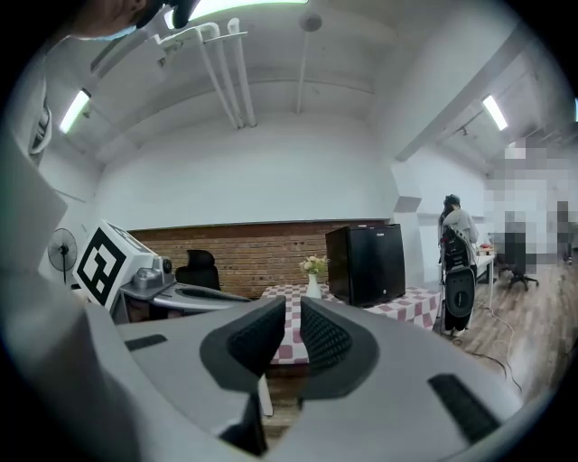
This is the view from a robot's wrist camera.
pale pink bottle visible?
Nope

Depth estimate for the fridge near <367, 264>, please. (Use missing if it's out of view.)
2.4 feet

